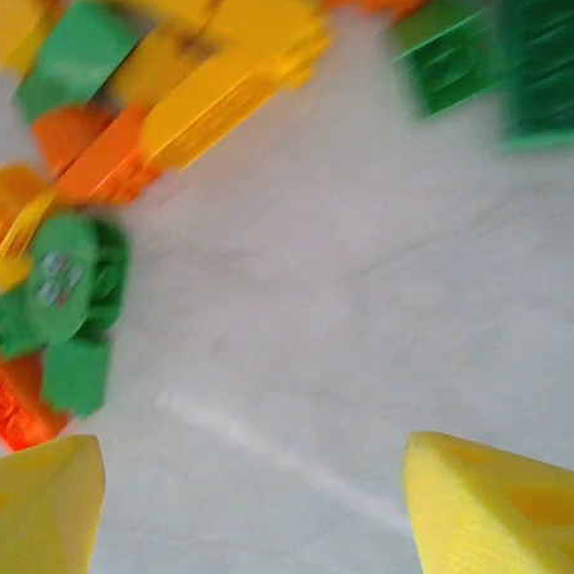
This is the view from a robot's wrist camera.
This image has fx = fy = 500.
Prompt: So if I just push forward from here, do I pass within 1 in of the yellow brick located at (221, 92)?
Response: nope

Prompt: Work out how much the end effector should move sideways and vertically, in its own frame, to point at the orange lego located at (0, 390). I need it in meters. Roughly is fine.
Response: 0.13 m left, 0.10 m down

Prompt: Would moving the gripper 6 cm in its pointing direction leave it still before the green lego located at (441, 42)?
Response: yep

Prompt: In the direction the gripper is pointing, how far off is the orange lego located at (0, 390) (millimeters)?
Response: 143 mm

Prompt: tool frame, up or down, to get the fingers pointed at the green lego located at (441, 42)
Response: up

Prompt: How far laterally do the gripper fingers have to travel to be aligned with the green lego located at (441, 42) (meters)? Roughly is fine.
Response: 0.07 m right

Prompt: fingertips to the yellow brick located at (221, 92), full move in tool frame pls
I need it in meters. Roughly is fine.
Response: 0.01 m left, 0.05 m up, 0.16 m forward

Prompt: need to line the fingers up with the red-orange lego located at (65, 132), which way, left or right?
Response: left

